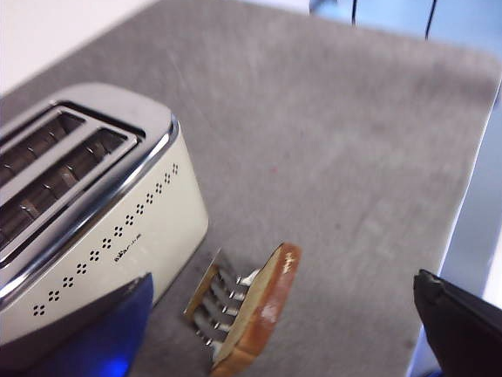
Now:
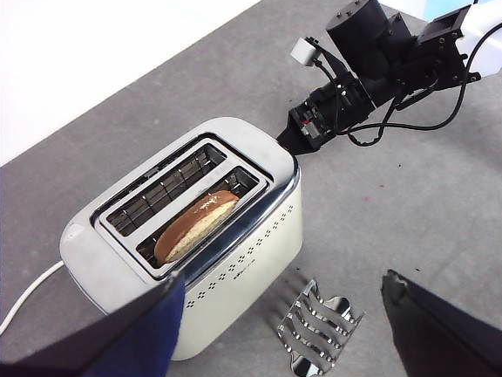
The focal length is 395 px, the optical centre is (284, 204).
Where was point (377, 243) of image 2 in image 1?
[292, 210]
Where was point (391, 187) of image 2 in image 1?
[297, 155]
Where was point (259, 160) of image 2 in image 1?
[125, 117]
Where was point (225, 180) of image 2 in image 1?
[87, 145]
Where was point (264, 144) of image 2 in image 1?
[132, 100]
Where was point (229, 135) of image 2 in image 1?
[88, 99]
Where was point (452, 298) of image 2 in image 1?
[378, 246]
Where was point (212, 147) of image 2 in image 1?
[69, 117]
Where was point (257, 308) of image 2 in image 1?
[166, 306]
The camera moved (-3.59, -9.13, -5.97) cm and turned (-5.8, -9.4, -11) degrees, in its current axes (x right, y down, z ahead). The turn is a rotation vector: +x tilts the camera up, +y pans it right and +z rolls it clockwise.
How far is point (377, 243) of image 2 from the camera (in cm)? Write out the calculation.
Match in image 1: (292, 210)
Lens distortion: small
With the camera's turn undone = (292, 210) rotated by (5.8, 9.4, 11) degrees = (360, 178)
Parallax in y = 178 - 243 = -65 px
Pixels from centre = 178 - 204 = -26 px
Depth = (focal length * move down - pixels from centre * move ahead) / parallax = (395 * (-9.13) - (-26) * (-5.97)) / (-65) = (-3606.35 - 155.22) / (-65) = -3761.57 / (-65) = 57.9 cm
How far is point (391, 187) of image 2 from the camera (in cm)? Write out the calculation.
Match in image 1: (297, 155)
Lens distortion: small
With the camera's turn undone = (297, 155) rotated by (5.8, 9.4, 11) degrees = (377, 122)
Parallax in y = 122 - 187 = -65 px
Pixels from centre = 122 - 204 = -82 px
Depth = (focal length * move down - pixels from centre * move ahead) / parallax = (395 * (-9.13) - (-82) * (-5.97)) / (-65) = (-3606.35 - 489.54) / (-65) = -4095.89 / (-65) = 63.0 cm
